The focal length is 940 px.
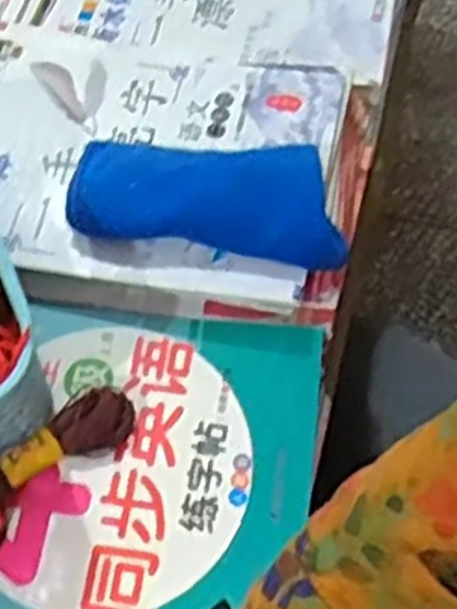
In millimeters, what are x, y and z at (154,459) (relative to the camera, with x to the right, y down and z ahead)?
(-41, 85, 527)

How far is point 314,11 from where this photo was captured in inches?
27.41

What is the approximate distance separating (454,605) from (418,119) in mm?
1125

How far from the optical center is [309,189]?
0.54m

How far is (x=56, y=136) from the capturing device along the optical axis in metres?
0.60

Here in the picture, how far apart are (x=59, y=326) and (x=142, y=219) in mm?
85

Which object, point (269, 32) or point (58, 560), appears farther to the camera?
point (269, 32)

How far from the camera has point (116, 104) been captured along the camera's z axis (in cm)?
61.7

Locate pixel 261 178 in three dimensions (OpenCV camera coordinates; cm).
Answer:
(1.9, -7.3, 54.2)

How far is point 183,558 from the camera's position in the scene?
50.1cm

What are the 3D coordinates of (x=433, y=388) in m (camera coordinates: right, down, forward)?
(0.136, 0.055, 0.639)

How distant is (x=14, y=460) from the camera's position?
0.51 metres

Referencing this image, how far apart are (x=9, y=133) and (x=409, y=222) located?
0.78 metres

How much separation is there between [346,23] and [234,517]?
37.8 centimetres

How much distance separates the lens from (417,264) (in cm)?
125.7

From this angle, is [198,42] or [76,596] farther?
[198,42]

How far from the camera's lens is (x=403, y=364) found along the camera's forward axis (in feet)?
2.12

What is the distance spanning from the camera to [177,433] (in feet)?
1.76

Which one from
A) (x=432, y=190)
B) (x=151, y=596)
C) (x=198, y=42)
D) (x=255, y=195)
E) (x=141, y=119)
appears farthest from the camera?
(x=432, y=190)

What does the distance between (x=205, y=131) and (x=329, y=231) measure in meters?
0.12

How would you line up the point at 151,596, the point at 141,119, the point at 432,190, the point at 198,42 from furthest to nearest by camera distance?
the point at 432,190, the point at 198,42, the point at 141,119, the point at 151,596

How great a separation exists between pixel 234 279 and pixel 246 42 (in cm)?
23.1

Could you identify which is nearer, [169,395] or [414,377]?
[169,395]
